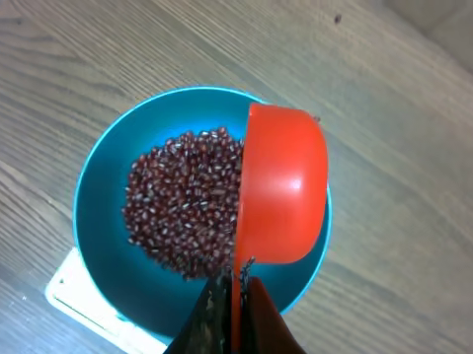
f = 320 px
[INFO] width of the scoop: 2.9 cm.
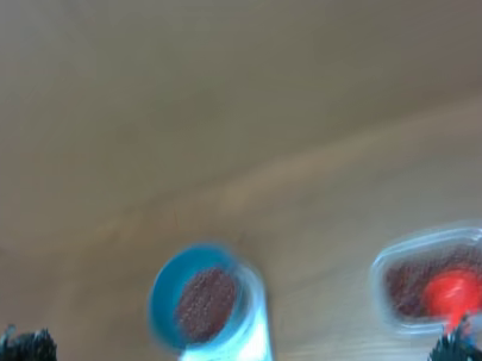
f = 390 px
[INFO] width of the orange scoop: 7.6 cm.
